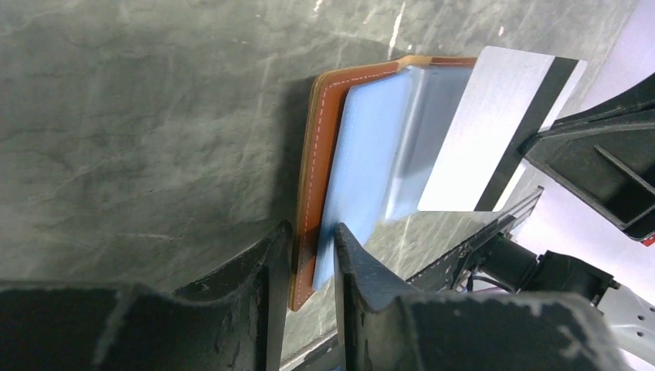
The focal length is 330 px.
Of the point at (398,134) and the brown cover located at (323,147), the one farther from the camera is the point at (398,134).
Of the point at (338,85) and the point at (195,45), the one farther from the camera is the point at (338,85).
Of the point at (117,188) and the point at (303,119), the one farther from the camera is the point at (303,119).
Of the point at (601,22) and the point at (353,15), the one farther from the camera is the point at (601,22).
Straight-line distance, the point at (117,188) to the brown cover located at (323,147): 66 millimeters.
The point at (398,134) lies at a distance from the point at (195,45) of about 111 millimeters.
